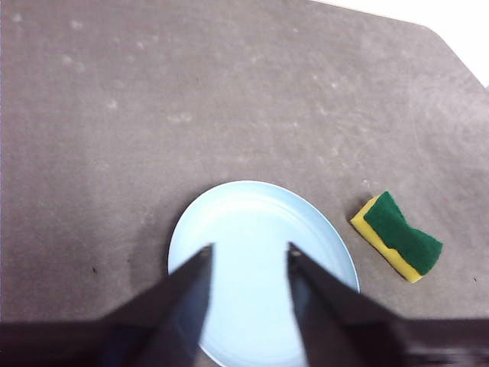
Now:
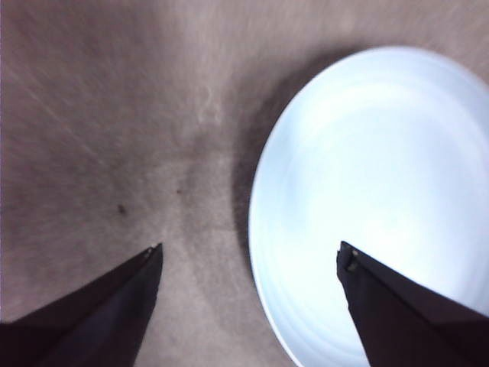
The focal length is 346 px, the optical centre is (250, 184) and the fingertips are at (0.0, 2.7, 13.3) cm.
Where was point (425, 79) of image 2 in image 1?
[270, 195]
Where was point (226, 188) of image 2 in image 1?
[157, 258]
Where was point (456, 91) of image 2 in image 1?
[290, 202]
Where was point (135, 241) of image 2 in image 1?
[102, 288]
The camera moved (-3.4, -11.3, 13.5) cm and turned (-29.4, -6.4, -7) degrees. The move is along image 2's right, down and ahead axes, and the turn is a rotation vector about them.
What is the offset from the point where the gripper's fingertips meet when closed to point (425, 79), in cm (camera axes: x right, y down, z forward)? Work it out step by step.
In image 1: (270, 195)
Lens distortion: small
Corrected for the turn = (270, 195) rotated by (29.4, 6.4, 7) degrees = (325, 8)
Parallax in x = 325 - 425 = -100 px
Pixels from centre = 325 - 250 = 75 px
Depth = (focal length * move right - pixels from centre * move ahead) / parallax = (346 * (-3.4) - 75 * 13.5) / (-100) = (-1176.4 - 1012.5) / (-100) = -2188.9 / (-100) = 21.9 cm
Right of the camera = (x - centre x) * depth / focal length = (425 - 250) * 21.9 / 346 = 11.1 cm
Down from the camera = (y - centre y) * depth / focal length = (79 - 184) * 21.9 / 346 = -6.6 cm
From the fingertips = (right, down, depth) - fingertips = (11.1, -6.6, 21.9) - (0.0, 2.7, 13.3) = (11.1, -9.3, 8.6) cm
Is that point where the fingertips would close? no
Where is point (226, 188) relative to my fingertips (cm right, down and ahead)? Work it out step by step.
In image 1: (157, 258)
Lens distortion: small
Corrected for the turn = (157, 258) rotated by (29.4, 6.4, 7) degrees = (199, 67)
Parallax in y = 67 - 188 = -121 px
Pixels from centre = 67 - 184 = -117 px
Depth = (focal length * move down - pixels from centre * move ahead) / parallax = (346 * (-11.3) - (-117) * 13.5) / (-121) = (-3909.8 - (-1579.5)) / (-121) = -2330.3 / (-121) = 19.3 cm
Right of the camera = (x - centre x) * depth / focal length = (226 - 250) * 19.3 / 346 = -1.3 cm
Down from the camera = (y - centre y) * depth / focal length = (188 - 184) * 19.3 / 346 = 0.2 cm
From the fingertips = (right, down, depth) - fingertips = (-1.3, 0.2, 19.3) - (0.0, 2.7, 13.3) = (-1.3, -2.5, 6.0) cm
Is that point where the fingertips would close? no
